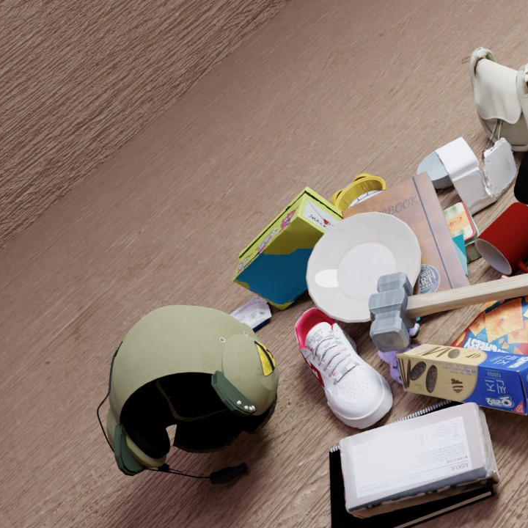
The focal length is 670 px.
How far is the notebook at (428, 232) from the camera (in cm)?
106.5
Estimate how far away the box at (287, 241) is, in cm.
119.5
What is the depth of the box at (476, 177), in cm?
114.7
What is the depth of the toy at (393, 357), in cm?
97.1
